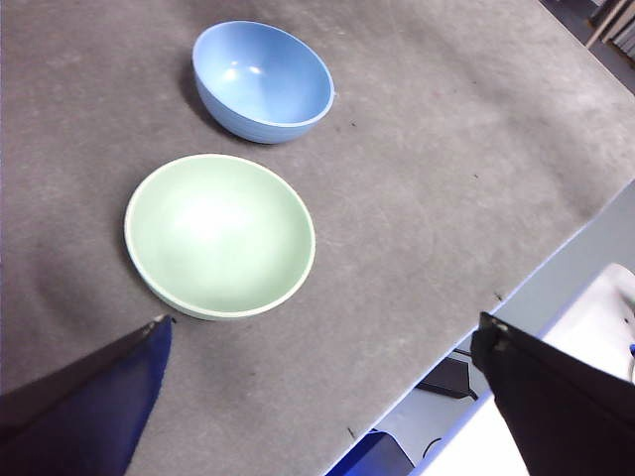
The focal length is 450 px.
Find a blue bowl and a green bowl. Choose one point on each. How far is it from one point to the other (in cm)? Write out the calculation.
Blue bowl: at (263, 83), depth ≈ 48.4 cm
Green bowl: at (219, 232), depth ≈ 37.8 cm
Gap in the image plane ≈ 16.3 cm
Depth gap = 48.4 − 37.8 = 10.6 cm
Distance = √(gap in the image plane² + depth gap²) = √(16.3² + 10.6²) = 19.4 cm
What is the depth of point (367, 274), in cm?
42.5
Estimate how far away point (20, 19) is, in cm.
42.4
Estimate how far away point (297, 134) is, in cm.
42.9
